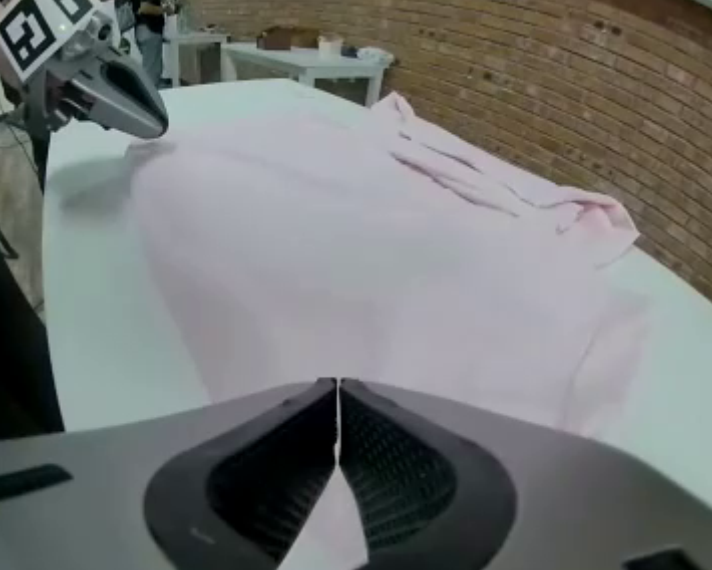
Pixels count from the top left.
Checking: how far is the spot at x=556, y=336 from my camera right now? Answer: 22.1cm
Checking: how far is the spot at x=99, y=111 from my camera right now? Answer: 19.5cm
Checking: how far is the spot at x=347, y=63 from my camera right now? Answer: 122.9cm
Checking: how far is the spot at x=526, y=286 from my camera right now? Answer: 24.5cm
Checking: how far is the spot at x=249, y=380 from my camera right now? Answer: 16.1cm
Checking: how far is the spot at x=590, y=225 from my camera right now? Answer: 34.5cm
